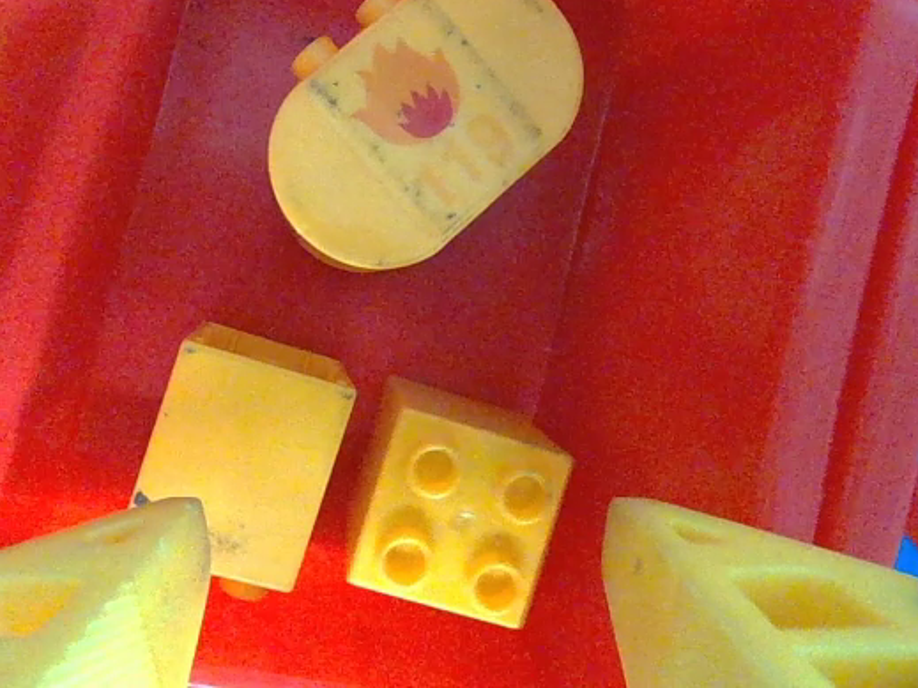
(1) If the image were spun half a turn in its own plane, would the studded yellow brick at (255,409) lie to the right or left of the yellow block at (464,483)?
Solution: Right
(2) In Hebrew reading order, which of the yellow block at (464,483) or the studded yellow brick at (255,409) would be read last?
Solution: The studded yellow brick
